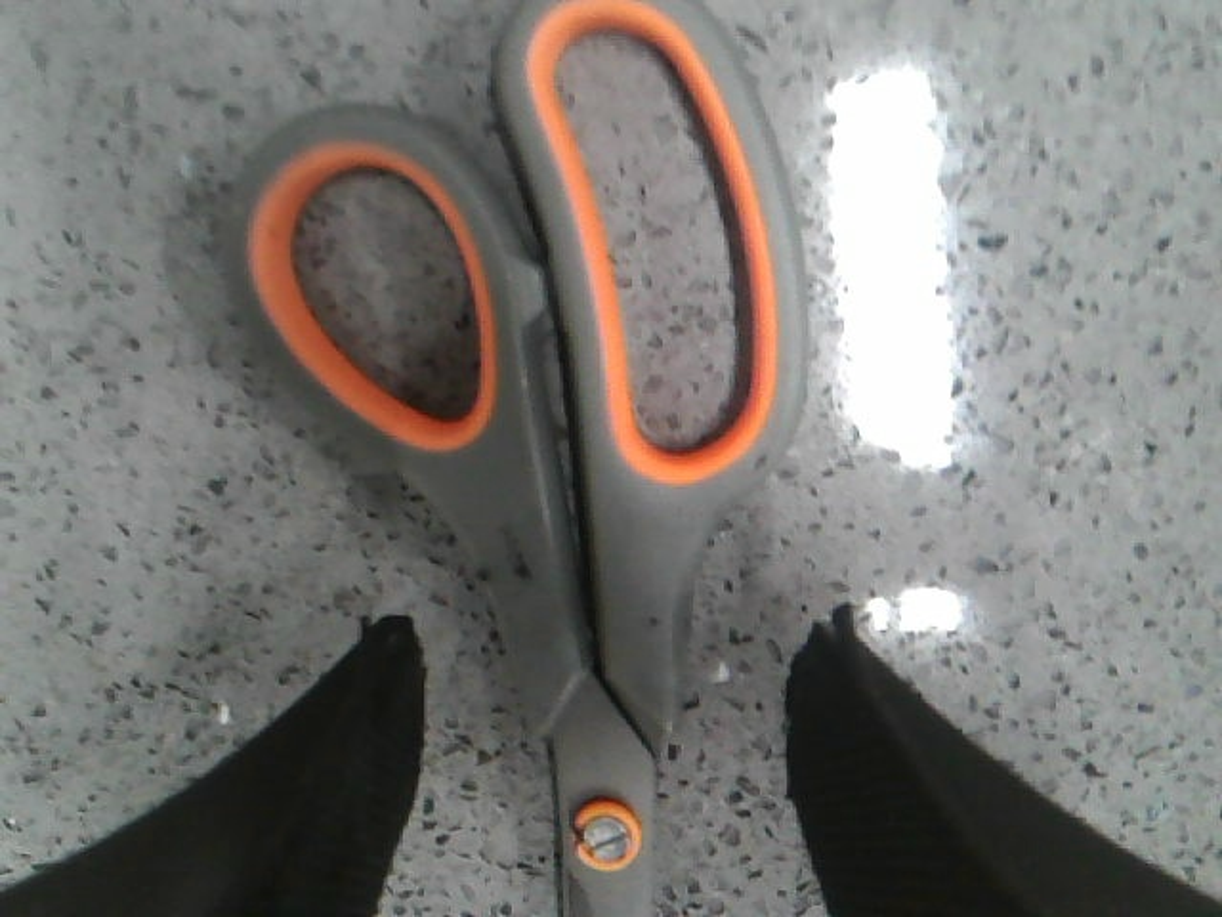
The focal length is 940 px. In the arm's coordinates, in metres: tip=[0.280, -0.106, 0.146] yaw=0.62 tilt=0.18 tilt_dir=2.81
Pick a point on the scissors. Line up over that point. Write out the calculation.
Scissors: at (587, 581)
Going straight down, the gripper lands at: (620, 626)
Error right in the picture ≈ -0.005 m
Error up in the picture ≈ 0.005 m
Picture right, in the arm's axes = (cos(yaw), sin(yaw)) = (cos(0.62), sin(0.62)) = (0.814, 0.581)
Picture up, in the arm's axes = (-sin(yaw), cos(yaw)) = (-0.581, 0.814)
Move = error right × picture right + error up × picture up = -0.005 × (0.814, 0.581) + 0.005 × (-0.581, 0.814) = (-0.007, 0.001) m
Goal = tip + move = (0.280, -0.106) + (-0.007, 0.001) = (0.273, -0.105) m
Length of the move = √((-0.007)² + 0.001²) = 0.007 m
Lined up to begin with (within 0.02 m)? 0.007 < 0.02, so yes
